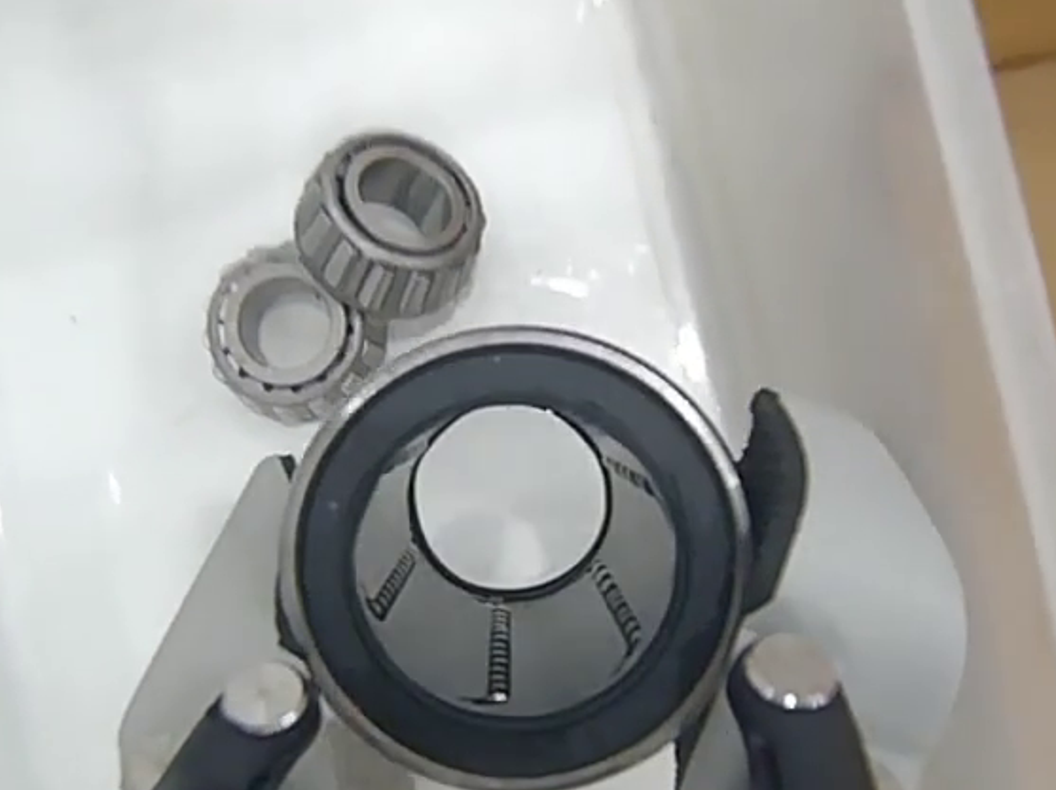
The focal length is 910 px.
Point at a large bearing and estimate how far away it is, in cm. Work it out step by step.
Location: (393, 209)
Opposite edges: (315, 174), (468, 279)
Span in pixels = √((468 - 315)² + (279 - 174)²) = 186 px
Real span ≈ 3.5 cm
Distance = focal length · real span / span in pixels = 910 · 3.5 / 186 = 17.1 cm
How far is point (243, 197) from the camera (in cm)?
20.1
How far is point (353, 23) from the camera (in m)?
0.200
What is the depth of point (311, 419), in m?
0.196
